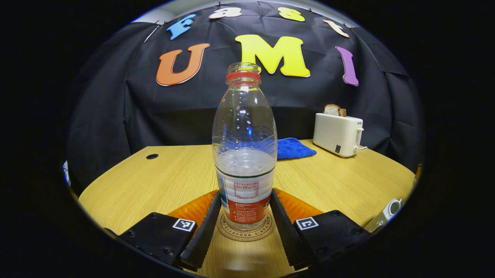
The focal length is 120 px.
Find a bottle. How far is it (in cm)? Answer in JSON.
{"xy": [244, 145], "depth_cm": 9.6}
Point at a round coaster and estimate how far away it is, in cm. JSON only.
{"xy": [255, 234], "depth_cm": 11.6}
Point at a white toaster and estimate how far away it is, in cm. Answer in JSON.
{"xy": [339, 129], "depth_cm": 31.8}
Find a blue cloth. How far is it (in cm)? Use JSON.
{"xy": [291, 150], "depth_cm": 37.1}
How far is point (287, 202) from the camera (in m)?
0.108
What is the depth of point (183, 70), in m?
0.401
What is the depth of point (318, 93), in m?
0.455
